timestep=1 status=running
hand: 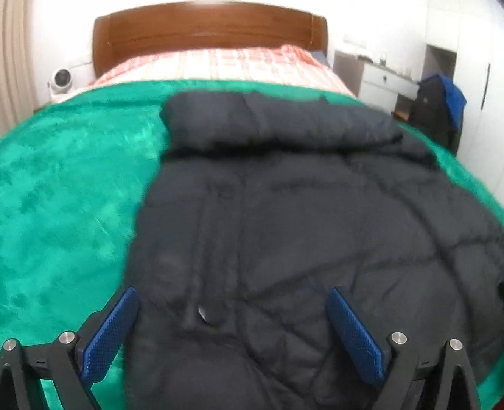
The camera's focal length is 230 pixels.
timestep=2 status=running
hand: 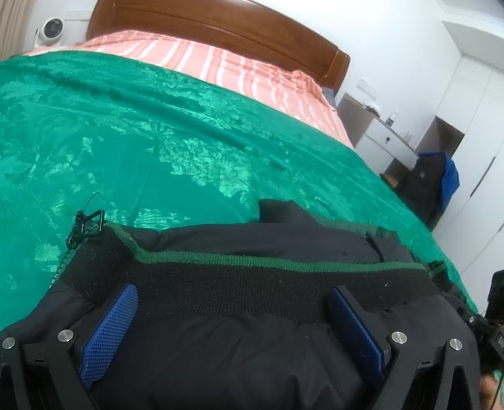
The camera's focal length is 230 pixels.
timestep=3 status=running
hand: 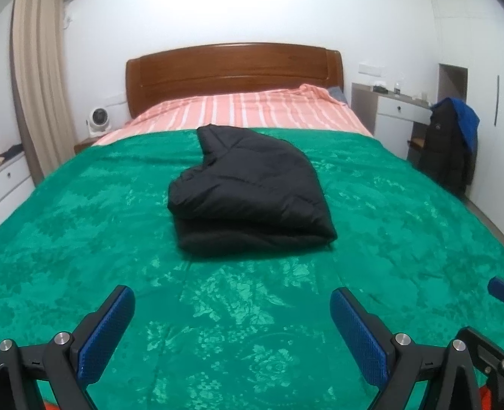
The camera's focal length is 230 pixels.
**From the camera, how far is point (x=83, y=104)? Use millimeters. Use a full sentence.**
The camera sees point (x=83, y=104) at a depth of 1738 millimetres.

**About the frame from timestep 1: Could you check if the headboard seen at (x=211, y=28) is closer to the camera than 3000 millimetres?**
Yes

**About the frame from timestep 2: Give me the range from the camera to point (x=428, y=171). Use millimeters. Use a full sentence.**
In camera coordinates, point (x=428, y=171) has a depth of 1398 millimetres.

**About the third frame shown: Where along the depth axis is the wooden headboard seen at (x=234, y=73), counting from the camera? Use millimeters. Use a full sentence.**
The distance between the camera and the wooden headboard seen at (x=234, y=73) comes out to 1691 millimetres.

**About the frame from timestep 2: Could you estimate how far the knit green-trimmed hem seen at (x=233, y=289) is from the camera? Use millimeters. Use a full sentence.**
The knit green-trimmed hem seen at (x=233, y=289) appears at a camera distance of 116 millimetres.

